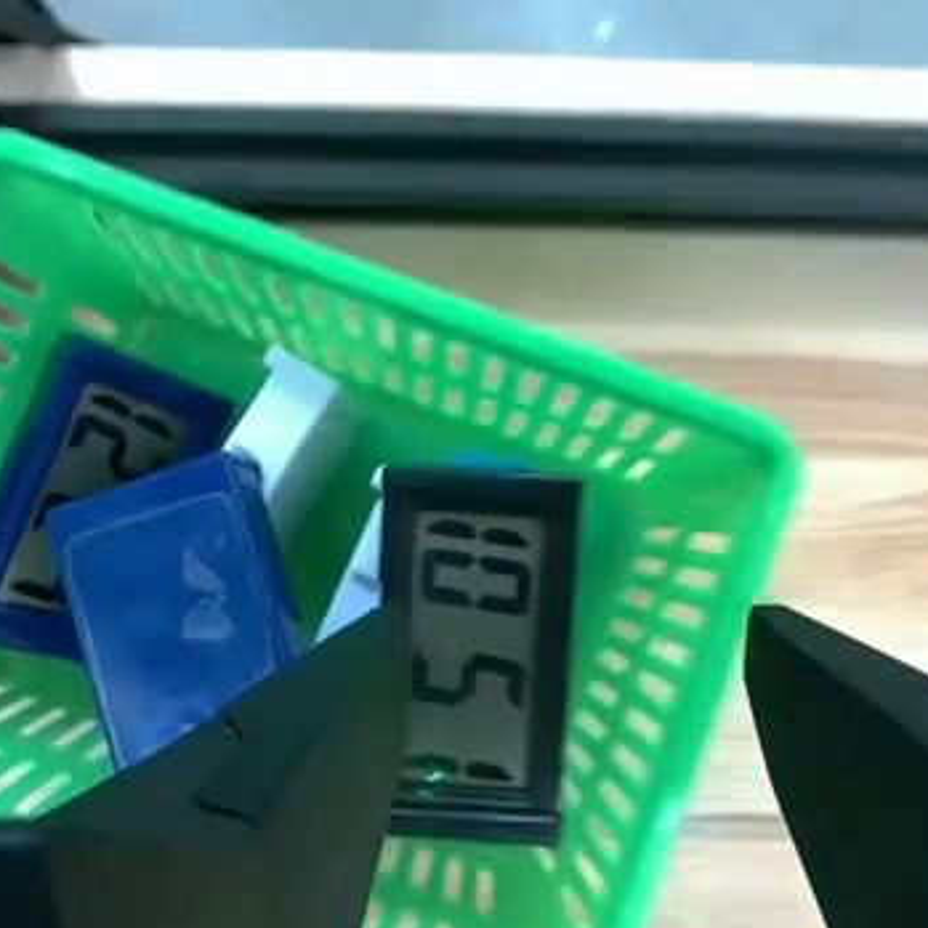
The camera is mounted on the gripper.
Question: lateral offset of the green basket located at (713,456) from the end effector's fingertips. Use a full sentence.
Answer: The horizontal offset in the image from the tool tip to the green basket located at (713,456) is 0.027m right.

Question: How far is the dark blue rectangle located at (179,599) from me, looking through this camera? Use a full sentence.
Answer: The image puts the dark blue rectangle located at (179,599) at a depth of 0.143m.

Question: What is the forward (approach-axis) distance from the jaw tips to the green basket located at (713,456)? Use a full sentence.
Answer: The gripper's remaining advance to be level with the green basket located at (713,456) is 0.049m.

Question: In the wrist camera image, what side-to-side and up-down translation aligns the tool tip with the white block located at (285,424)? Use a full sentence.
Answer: To point right at the white block located at (285,424), I need to shift 0.051m left and 0.011m up.

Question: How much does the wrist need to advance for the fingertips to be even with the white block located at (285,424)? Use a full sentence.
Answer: Only counting the approach direction, the white block located at (285,424) is forward of the fingertip plane by 0.058m.

